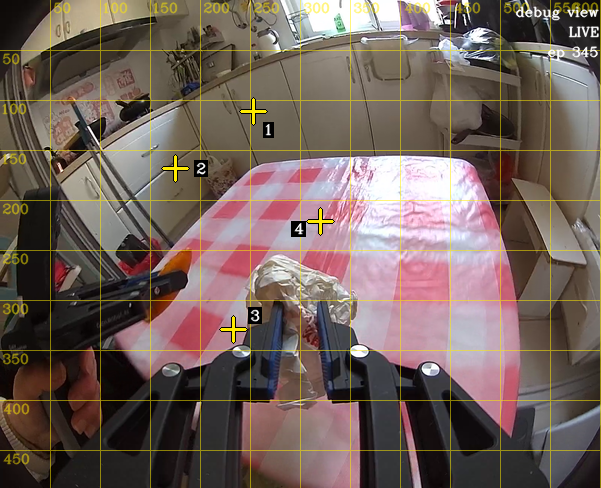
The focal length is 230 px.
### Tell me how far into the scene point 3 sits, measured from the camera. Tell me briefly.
Roughly 21.8cm.

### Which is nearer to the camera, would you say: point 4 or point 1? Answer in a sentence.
Point 4 is nearer the lens.

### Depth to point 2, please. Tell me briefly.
Around 121.0cm.

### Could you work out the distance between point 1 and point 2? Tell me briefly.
Around 58.8cm.

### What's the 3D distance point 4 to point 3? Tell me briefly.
17.8cm

